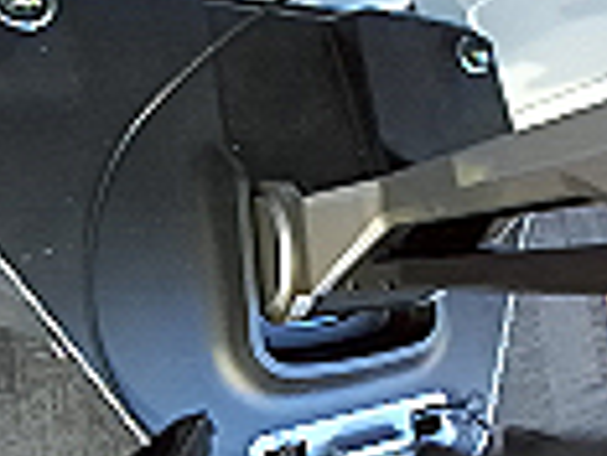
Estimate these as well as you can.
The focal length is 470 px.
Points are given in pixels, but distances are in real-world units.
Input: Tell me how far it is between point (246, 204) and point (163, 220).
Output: 0.080 meters
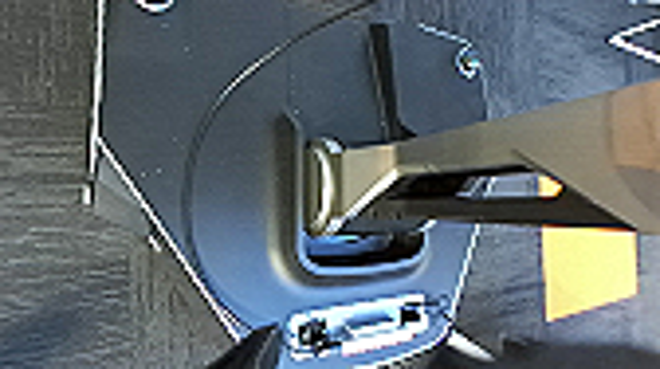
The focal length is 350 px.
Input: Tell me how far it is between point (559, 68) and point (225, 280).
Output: 1.494 meters
